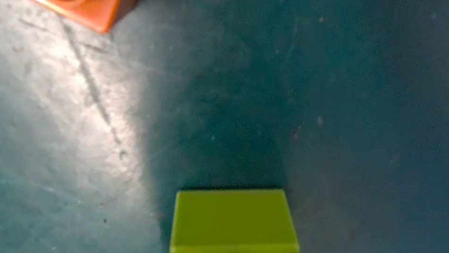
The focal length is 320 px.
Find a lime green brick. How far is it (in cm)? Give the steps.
Pixel: (233, 242)
Endpoints: (169, 248), (299, 246)
Size in pixels = √((299 − 169)² + (248 − 246)²) = 130 px
Real size ≈ 3.1 cm
Distance from the camera = focal length × real size ÷ size in pixels = 320 × 3.1 ÷ 130 = 7.6 cm
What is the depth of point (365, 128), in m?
0.09
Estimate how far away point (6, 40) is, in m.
0.07
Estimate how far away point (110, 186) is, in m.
0.09
